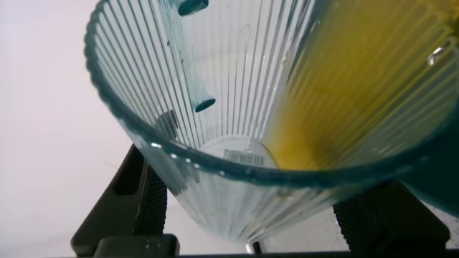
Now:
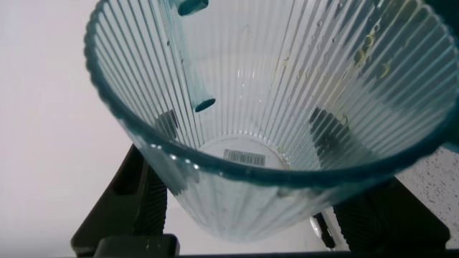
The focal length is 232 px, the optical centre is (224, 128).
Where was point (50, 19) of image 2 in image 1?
out of view
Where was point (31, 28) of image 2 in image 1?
out of view
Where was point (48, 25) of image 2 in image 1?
out of view
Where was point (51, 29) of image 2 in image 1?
out of view
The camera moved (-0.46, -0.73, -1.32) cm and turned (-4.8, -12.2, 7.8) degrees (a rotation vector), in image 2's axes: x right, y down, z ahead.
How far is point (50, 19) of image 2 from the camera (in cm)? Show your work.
Match in image 1: out of view, so can't triangulate
Depth ~ 31.2 cm
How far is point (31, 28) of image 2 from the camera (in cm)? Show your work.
Match in image 1: out of view, so can't triangulate
Depth ~ 31.6 cm
